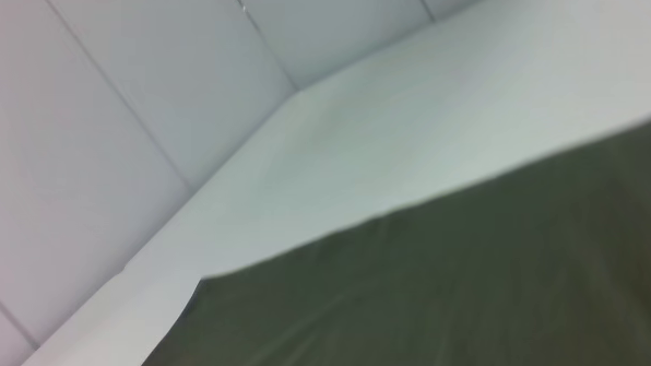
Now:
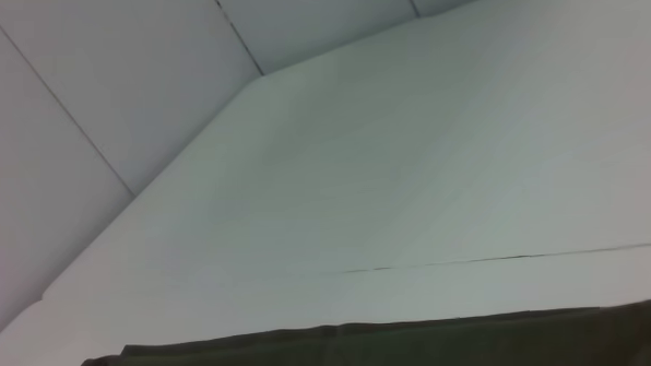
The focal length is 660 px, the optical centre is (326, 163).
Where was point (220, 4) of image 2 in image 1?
[258, 30]
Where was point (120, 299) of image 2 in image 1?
[196, 251]
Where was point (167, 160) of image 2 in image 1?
[220, 161]
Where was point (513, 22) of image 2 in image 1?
[512, 8]
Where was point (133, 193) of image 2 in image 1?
[193, 189]
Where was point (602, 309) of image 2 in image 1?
[577, 150]
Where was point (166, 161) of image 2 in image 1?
[219, 162]
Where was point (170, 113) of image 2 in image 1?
[221, 121]
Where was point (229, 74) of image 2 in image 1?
[269, 90]
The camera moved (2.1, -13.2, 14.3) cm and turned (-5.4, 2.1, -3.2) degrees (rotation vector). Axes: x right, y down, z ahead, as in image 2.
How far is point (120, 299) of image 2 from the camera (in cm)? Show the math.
In image 1: (196, 251)
Lens distortion: small
Corrected for the turn = (196, 251) rotated by (5.4, -2.1, 3.2) degrees = (169, 181)
Parallax in y = 181 - 299 = -118 px
Pixels from centre = 181 - 163 = 18 px
Depth = (focal length × move down - pixels from centre × move ahead) / parallax = (660 × (-13.2) - 18 × 14.3) / (-118) = (-8712 - 257.4) / (-118) = -8969.4 / (-118) = 76.0 cm
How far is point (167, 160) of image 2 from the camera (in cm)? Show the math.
In image 1: (220, 161)
Lens distortion: small
Corrected for the turn = (220, 161) rotated by (5.4, -2.1, 3.2) degrees = (196, 92)
Parallax in y = 92 - 160 = -68 px
Pixels from centre = 92 - 163 = -71 px
Depth = (focal length × move down - pixels from centre × move ahead) / parallax = (660 × (-13.2) - (-71) × 14.3) / (-68) = (-8712 - (-1015.3)) / (-68) = -7696.7 / (-68) = 113.2 cm
